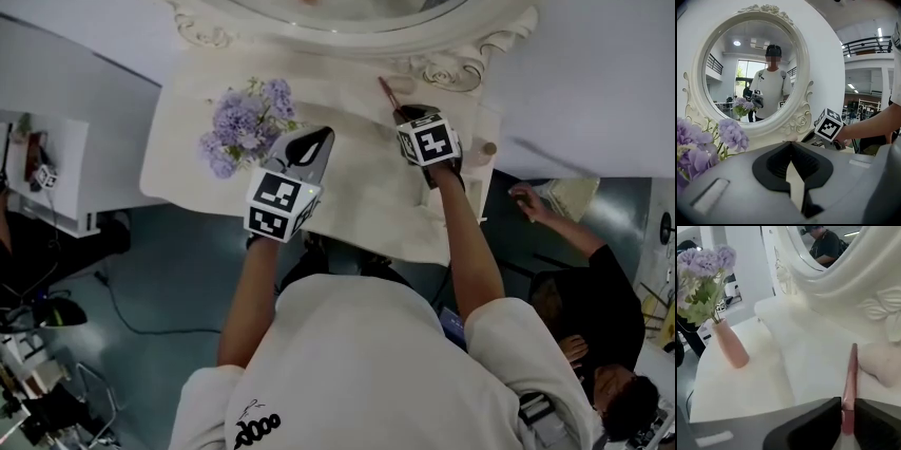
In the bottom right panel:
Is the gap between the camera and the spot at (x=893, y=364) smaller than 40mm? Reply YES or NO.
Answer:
NO
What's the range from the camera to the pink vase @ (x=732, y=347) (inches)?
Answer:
Roughly 14.0in from the viewpoint.
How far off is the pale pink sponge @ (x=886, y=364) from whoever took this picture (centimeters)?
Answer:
The camera is 9.0cm from the pale pink sponge @ (x=886, y=364).
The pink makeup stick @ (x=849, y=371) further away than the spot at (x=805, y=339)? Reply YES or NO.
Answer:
NO
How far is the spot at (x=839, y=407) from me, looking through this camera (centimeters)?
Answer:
Its depth is about 8.9cm.
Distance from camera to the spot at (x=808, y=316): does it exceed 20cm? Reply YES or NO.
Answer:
YES
